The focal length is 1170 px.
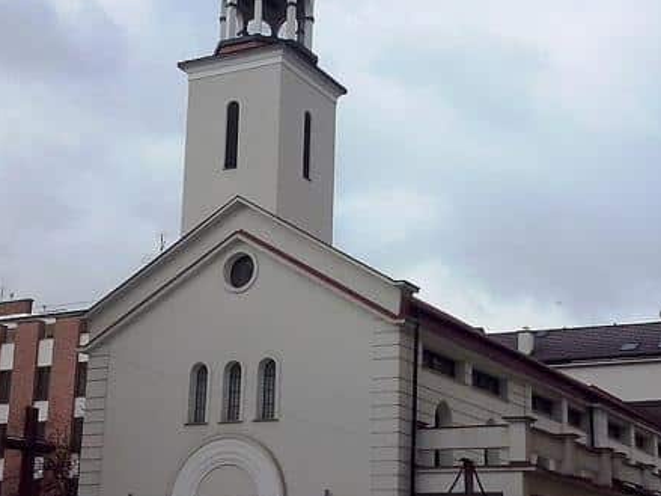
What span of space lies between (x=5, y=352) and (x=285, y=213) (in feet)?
109

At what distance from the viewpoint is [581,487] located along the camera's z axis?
33491mm

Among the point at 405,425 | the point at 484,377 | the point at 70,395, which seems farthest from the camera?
the point at 70,395

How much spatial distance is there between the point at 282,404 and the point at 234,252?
15.9ft

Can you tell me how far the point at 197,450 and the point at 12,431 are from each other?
115 feet

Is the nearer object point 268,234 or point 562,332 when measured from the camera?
point 268,234

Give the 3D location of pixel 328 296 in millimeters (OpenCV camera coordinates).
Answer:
(-40, 1301, 31596)

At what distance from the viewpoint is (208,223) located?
3377 centimetres

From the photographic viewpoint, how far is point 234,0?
40374mm

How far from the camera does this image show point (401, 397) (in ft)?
98.2

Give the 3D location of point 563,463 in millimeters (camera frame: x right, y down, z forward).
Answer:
(6472, 5971, 32250)

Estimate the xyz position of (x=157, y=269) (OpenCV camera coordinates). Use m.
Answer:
(-5.08, 0.62, 34.53)

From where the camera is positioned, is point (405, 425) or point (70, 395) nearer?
point (405, 425)

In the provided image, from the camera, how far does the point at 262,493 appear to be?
30959 millimetres

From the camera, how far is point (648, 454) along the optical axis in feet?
162

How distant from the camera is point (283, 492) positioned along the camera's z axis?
100ft

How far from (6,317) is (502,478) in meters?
45.0

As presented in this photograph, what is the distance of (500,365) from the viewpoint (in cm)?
3628

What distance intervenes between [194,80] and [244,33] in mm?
2332

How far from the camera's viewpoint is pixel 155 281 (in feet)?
113

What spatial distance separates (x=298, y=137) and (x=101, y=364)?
1029 cm

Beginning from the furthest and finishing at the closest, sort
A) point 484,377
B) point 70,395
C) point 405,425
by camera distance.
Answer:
1. point 70,395
2. point 484,377
3. point 405,425

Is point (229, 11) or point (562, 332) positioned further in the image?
point (562, 332)
